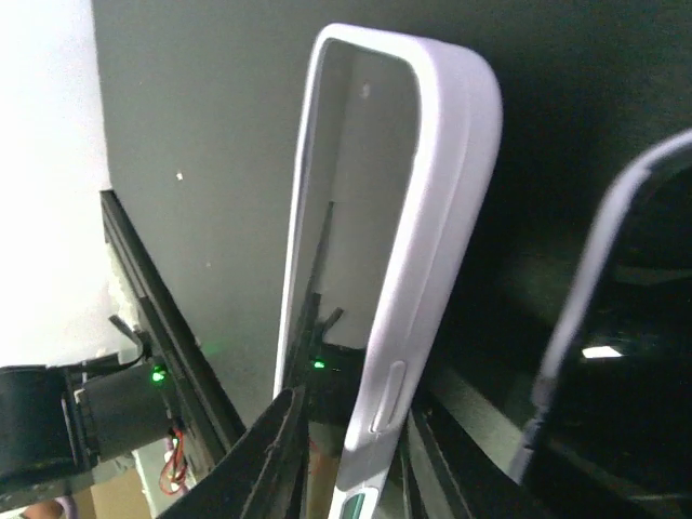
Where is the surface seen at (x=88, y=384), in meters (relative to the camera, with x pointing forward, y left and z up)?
(0.314, 0.190, -0.093)

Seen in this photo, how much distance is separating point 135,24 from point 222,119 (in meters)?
0.153

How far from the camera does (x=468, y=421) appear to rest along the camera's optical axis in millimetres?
104

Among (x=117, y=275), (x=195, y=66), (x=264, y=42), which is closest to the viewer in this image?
(x=264, y=42)

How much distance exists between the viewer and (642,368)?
0.206 ft

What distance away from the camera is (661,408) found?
0.205 ft

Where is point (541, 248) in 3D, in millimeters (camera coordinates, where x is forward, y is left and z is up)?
(81, -38, 2)

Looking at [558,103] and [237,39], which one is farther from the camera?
[237,39]

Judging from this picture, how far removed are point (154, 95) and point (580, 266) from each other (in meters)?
0.280

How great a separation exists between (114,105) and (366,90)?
1.177 ft

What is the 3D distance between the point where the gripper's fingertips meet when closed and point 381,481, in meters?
0.018

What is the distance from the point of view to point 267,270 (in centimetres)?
18.2

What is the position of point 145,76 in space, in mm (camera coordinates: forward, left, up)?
(282, 132, 124)

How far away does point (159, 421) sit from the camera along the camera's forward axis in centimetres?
32.2

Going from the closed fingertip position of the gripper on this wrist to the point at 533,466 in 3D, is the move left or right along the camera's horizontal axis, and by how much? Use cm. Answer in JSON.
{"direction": "right", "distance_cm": 3.5}

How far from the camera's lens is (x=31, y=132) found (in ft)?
1.512

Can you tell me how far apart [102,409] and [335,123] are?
0.940 ft

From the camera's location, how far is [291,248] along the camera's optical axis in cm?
15.3

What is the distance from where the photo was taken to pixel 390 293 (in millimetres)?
71

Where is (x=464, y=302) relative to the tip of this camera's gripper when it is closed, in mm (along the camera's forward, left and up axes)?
(3, -26, 24)

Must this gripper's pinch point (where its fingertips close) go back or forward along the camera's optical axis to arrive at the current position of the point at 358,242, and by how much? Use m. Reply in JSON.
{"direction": "forward", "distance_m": 0.030}

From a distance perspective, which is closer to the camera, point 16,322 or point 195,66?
point 195,66

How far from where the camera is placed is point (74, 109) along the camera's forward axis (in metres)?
0.472

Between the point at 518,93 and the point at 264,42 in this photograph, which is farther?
the point at 264,42

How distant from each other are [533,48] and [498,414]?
0.250 feet

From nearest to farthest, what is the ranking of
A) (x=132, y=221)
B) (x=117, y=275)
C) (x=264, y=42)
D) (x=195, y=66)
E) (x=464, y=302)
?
(x=464, y=302)
(x=264, y=42)
(x=195, y=66)
(x=132, y=221)
(x=117, y=275)

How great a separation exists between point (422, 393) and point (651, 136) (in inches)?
2.33
